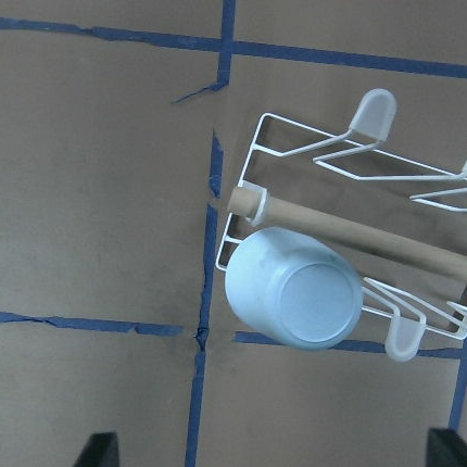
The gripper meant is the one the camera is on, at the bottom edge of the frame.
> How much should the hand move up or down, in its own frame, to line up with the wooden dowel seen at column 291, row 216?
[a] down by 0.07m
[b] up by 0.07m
b
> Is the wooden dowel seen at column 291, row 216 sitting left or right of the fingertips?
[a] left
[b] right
b
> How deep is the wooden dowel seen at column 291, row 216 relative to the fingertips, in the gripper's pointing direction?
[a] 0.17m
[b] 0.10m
b
